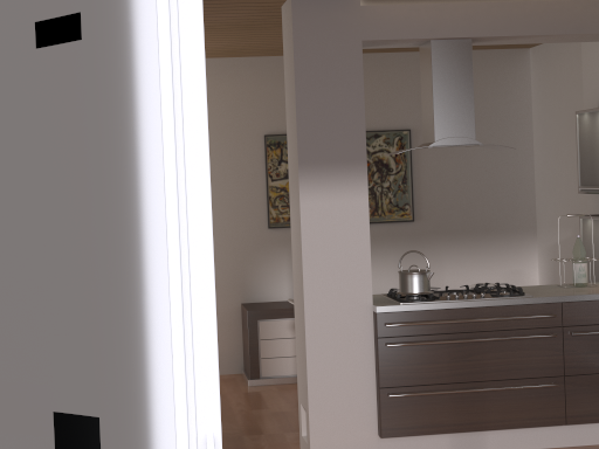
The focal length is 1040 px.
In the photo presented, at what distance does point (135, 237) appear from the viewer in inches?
94.1

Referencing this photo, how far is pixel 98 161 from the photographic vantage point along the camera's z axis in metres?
2.37

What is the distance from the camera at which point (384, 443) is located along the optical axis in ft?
19.9

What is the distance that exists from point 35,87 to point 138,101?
0.24 meters

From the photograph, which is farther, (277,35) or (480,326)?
(277,35)

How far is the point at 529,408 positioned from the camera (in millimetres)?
6111

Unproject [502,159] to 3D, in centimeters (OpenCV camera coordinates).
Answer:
(177, -57, 917)

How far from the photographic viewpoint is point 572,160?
8.42 m

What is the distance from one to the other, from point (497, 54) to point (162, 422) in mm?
7282

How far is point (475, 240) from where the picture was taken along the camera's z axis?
361 inches

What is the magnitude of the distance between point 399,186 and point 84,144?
6.80 m

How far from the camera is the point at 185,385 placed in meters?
2.43

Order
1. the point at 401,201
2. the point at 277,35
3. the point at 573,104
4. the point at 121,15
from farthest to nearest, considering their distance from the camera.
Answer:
1. the point at 401,201
2. the point at 573,104
3. the point at 277,35
4. the point at 121,15

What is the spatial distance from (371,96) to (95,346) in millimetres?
6821

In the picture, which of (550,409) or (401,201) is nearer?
(550,409)

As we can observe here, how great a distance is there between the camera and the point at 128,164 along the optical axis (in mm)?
2379

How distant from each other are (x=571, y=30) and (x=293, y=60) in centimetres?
166

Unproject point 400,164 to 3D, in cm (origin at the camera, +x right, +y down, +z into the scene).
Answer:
(87, -52, 902)

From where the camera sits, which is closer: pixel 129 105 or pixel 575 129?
pixel 129 105

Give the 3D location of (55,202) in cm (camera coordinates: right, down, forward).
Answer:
(-56, -5, 236)

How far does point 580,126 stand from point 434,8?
2.00 metres

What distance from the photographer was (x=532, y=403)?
6.12 metres

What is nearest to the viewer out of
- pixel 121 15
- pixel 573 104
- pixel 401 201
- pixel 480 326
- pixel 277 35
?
pixel 121 15
